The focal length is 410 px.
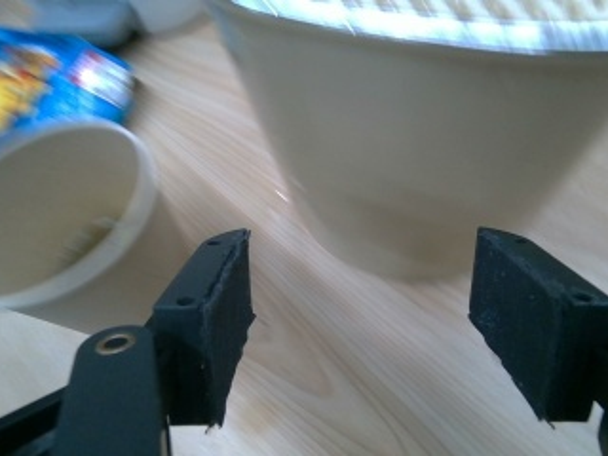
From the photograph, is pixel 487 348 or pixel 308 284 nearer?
pixel 487 348

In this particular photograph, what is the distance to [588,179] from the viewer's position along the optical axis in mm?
205

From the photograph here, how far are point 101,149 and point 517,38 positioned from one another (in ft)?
0.487

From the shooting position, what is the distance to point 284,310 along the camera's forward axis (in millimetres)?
192

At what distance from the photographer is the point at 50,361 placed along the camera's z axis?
0.194 metres

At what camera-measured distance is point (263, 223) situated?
0.218m

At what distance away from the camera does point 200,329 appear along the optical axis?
0.215 feet

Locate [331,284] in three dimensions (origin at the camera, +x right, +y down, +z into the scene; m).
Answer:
(0.013, 0.026, 0.195)

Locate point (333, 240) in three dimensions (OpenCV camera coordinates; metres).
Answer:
(0.014, 0.006, 0.188)

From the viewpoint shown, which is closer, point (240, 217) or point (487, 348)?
point (487, 348)

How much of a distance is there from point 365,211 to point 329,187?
1.6cm

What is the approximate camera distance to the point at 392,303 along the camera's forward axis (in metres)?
0.187

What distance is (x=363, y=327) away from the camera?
183 millimetres

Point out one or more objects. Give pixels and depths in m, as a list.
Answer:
- small paper cup (38, 223): 0.177 m
- colourful snack box (14, 80): 0.245 m
- cream canister (437, 133): 0.110 m

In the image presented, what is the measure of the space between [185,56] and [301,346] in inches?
8.86

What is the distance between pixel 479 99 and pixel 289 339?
128 mm

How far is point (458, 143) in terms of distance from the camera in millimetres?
112

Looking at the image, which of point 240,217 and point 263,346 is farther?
point 240,217
